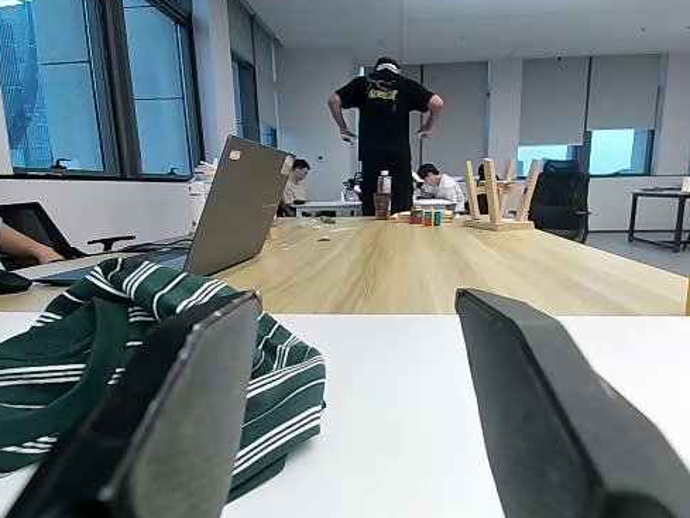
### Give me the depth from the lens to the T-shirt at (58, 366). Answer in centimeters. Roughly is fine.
26

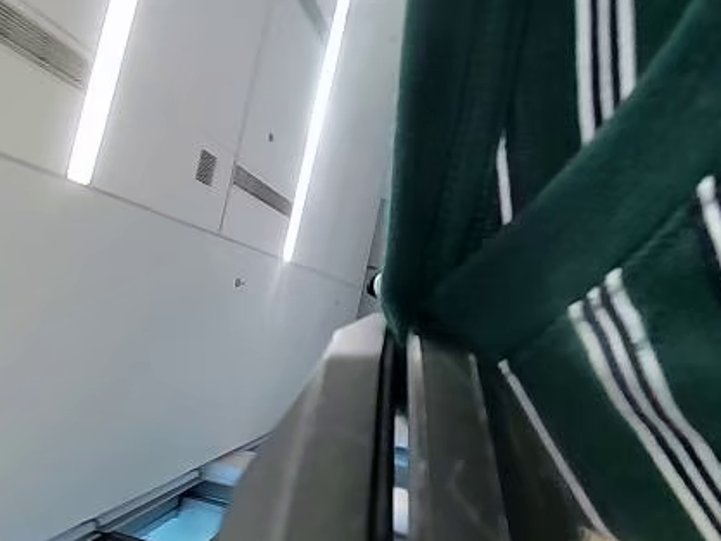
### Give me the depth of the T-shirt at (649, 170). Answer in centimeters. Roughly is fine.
9

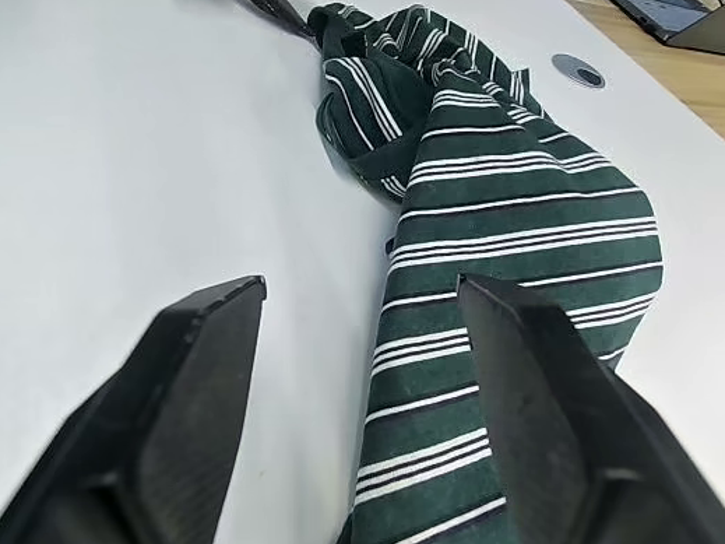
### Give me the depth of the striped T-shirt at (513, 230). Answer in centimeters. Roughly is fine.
21

